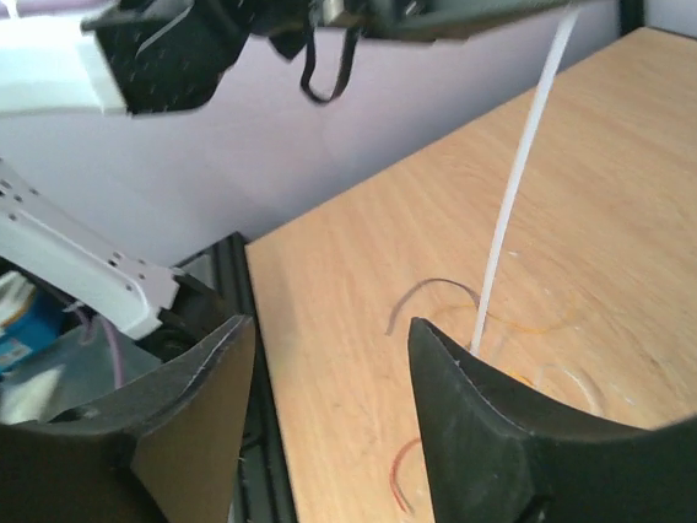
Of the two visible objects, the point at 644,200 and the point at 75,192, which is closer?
the point at 644,200

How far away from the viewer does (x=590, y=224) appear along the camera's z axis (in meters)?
0.524

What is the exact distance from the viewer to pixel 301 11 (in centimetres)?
25.4

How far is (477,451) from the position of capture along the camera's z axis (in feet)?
0.245

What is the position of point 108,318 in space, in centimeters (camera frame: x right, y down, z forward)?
(-23.0, 5.5, 45.7)

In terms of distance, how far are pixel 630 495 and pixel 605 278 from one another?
0.487 meters

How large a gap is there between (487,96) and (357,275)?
0.416 meters

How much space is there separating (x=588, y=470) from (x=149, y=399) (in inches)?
2.69

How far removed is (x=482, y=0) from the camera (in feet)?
0.569

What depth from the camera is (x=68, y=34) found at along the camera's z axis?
27.4 centimetres

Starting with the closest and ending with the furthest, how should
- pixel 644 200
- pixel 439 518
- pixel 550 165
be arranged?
pixel 439 518
pixel 644 200
pixel 550 165

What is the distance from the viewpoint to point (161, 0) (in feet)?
0.896

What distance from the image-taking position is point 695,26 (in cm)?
69.1

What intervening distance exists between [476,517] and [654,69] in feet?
2.528

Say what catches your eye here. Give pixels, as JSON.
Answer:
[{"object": "zip tie", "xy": [516, 182]}]

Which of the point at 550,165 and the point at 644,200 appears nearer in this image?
the point at 644,200

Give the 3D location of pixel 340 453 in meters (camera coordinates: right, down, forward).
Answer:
(-0.008, 0.184, 0.458)

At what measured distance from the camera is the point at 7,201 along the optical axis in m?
0.387
